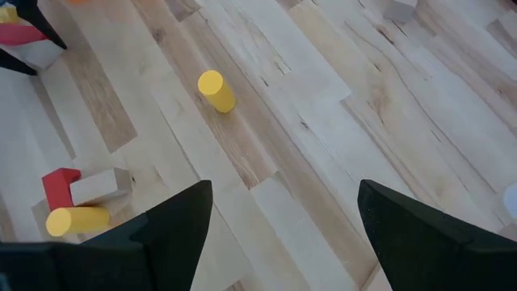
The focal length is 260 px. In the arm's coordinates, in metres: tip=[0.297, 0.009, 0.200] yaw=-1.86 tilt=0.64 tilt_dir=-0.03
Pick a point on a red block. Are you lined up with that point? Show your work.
Red block: at (58, 180)
Spot straight below the gripper: (302, 208)
Error right in the picture ~ -0.296 m
Error up in the picture ~ 0.032 m
Picture right, in the arm's axes = (cos(yaw), sin(yaw)) = (cos(-1.86), sin(-1.86)) = (-0.285, -0.958)
Picture up, in the arm's axes = (-sin(yaw), cos(yaw)) = (0.958, -0.285)
Move = error right * picture right + error up * picture up = -0.296 * (-0.285, -0.958) + 0.032 * (0.958, -0.285) = (0.115, 0.274) m
Target = tip + move = (0.297, 0.009) + (0.115, 0.274) = (0.412, 0.283) m
Distance to move = sqrt(0.115**2 + 0.274**2) = 0.297 m
Lined up (within 0.02 m)? 0.297 >= 0.02, so no
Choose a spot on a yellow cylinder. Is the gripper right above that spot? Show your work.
Yellow cylinder: at (214, 88)
Spot straight below the gripper: (302, 208)
Error right in the picture ~ -0.090 m
Error up in the picture ~ 0.127 m
Picture right, in the arm's axes = (cos(yaw), sin(yaw)) = (cos(-1.86), sin(-1.86)) = (-0.285, -0.958)
Picture up, in the arm's axes = (-sin(yaw), cos(yaw)) = (0.958, -0.285)
Move = error right * picture right + error up * picture up = -0.090 * (-0.285, -0.958) + 0.127 * (0.958, -0.285) = (0.147, 0.050) m
Target = tip + move = (0.297, 0.009) + (0.147, 0.050) = (0.444, 0.059) m
Distance to move = sqrt(0.147**2 + 0.050**2) = 0.155 m
Lined up (within 0.02 m)? 0.155 >= 0.02, so no
